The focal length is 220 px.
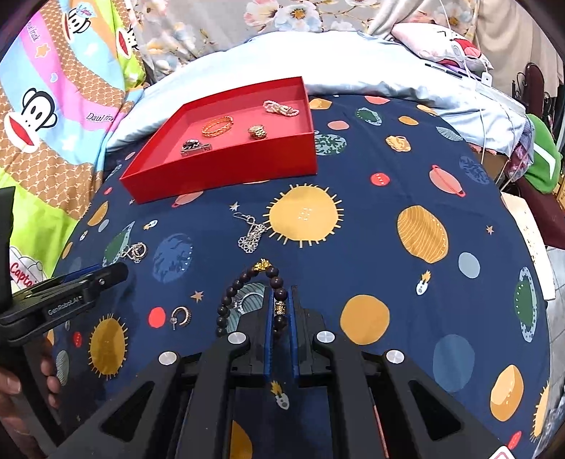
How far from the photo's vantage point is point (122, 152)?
1.464 feet

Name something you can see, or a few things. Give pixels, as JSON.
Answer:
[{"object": "dark bead bracelet", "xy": [251, 300]}]

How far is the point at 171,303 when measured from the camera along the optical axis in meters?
0.17

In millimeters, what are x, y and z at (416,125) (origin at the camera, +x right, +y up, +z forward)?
(204, 162, 272)

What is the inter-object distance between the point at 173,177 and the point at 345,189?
0.18m

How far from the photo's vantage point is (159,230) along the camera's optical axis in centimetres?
22.2

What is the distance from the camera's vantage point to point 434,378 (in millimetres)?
97

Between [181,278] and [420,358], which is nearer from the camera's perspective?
[420,358]

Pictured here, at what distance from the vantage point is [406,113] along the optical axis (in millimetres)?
301

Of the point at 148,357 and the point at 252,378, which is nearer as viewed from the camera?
the point at 252,378

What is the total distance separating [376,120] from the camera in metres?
0.29

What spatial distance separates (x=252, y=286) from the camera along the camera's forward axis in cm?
16.6

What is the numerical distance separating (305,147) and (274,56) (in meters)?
0.64

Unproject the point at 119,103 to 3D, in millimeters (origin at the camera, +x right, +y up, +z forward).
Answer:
(-541, 431, 511)

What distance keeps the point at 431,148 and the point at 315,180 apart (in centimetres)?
17.3

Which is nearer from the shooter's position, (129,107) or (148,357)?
(148,357)

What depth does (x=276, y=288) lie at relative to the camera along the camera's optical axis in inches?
4.99

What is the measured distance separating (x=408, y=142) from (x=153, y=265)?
1.102ft
